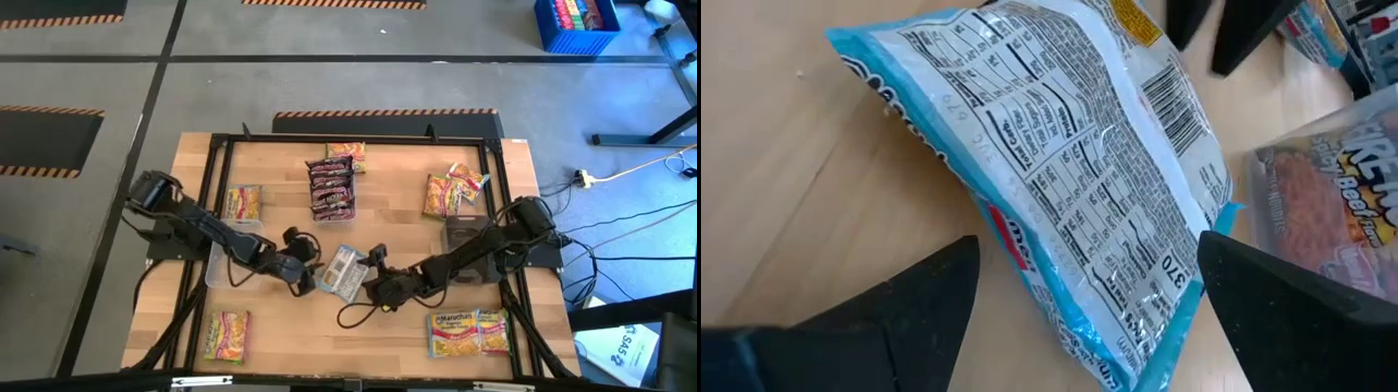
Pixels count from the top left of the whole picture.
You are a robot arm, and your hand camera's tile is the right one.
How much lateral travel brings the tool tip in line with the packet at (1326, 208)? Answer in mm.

135 to the right

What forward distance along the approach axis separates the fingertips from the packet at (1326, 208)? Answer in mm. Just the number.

76

